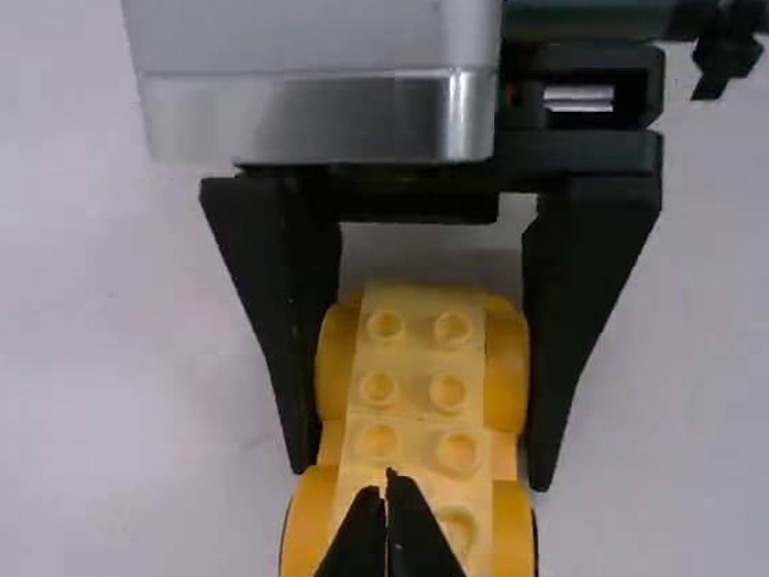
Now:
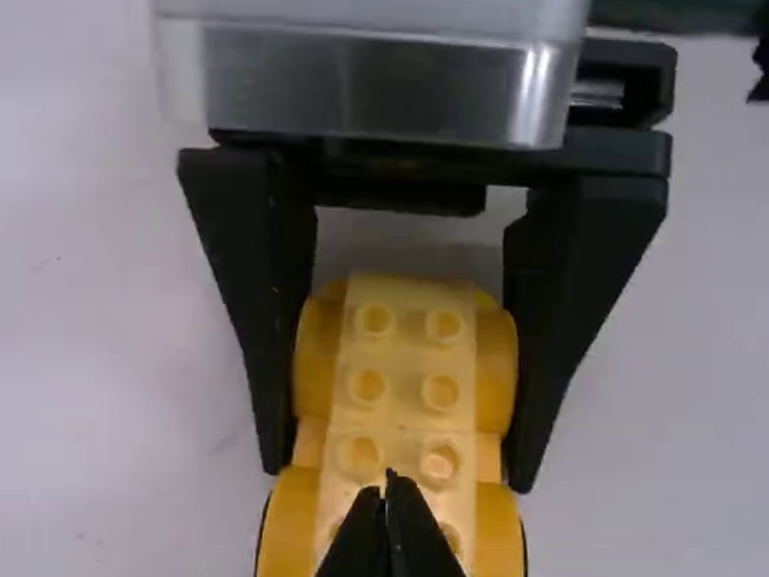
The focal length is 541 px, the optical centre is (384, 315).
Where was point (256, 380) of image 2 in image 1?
[277, 383]
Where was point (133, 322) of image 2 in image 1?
[177, 336]
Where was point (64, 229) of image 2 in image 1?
[118, 255]
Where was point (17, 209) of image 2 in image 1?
[79, 239]
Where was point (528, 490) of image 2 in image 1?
[546, 487]
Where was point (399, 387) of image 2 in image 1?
[408, 386]
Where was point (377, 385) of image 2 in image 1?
[387, 387]
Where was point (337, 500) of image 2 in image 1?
[348, 499]
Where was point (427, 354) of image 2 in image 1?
[435, 355]
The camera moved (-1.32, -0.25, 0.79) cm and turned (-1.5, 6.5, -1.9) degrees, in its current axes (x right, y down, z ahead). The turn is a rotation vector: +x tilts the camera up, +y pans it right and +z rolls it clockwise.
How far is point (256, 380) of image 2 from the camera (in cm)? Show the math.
In image 1: (277, 383)
Lens distortion: small
Corrected for the turn = (277, 383) rotated by (1.5, -6.5, 1.9) degrees = (210, 366)
Shift in x = 210 - 256 = -46 px
Pixels from centre = 210 - 384 = -174 px
Depth = (focal length * move right - pixels from centre * move ahead) / shift = (541 * (-1.32) - (-174) * 0.79) / (-46) = (-714.12 - (-137.46)) / (-46) = -576.66 / (-46) = 12.5 cm
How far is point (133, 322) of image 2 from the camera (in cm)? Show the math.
In image 1: (177, 336)
Lens distortion: small
Corrected for the turn = (177, 336) rotated by (1.5, -6.5, 1.9) degrees = (103, 314)
Shift in x = 103 - 133 = -30 px
Pixels from centre = 103 - 384 = -281 px
Depth = (focal length * move right - pixels from centre * move ahead) / shift = (541 * (-1.32) - (-281) * 0.79) / (-30) = (-714.12 - (-221.99)) / (-30) = -492.13 / (-30) = 16.4 cm
